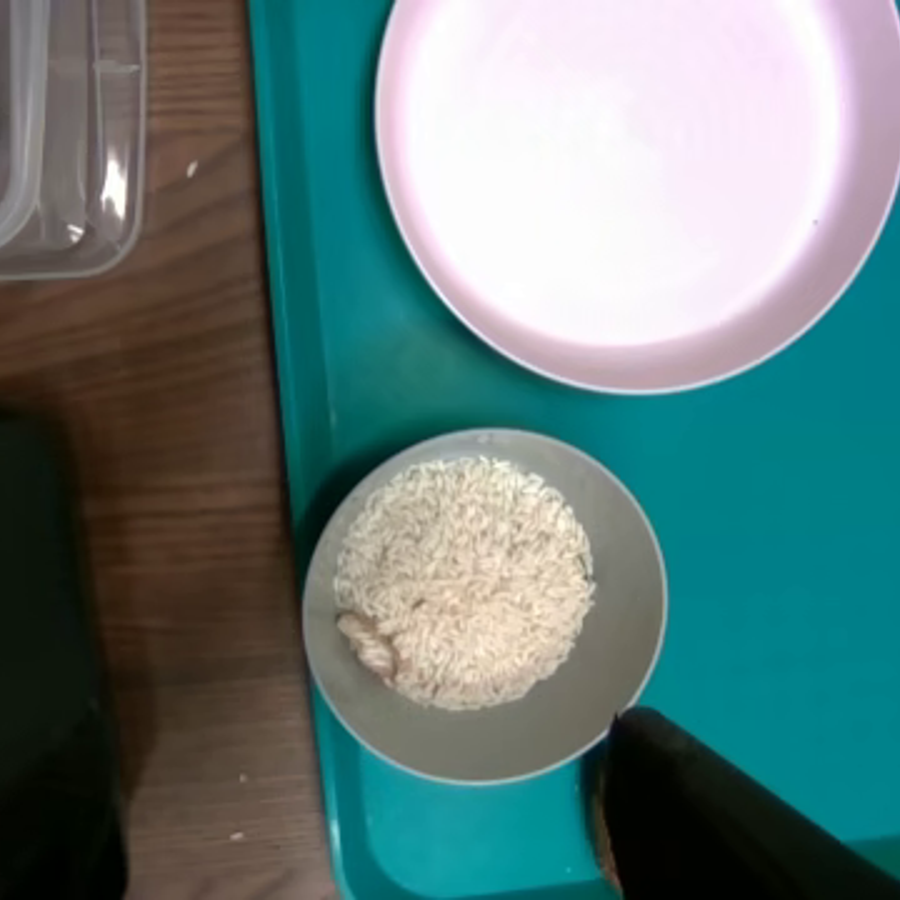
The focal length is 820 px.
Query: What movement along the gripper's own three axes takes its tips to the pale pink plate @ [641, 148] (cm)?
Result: Shift 10.0 centimeters right, 4.2 centimeters up and 24.0 centimeters forward.
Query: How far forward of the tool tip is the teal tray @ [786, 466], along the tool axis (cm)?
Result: Still 21.1 centimeters.
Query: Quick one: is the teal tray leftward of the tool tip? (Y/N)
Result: N
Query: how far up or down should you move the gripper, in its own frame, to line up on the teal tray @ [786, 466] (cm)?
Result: In the gripper frame, the vertical correction needed to align with the teal tray @ [786, 466] is 7.1 centimeters down.
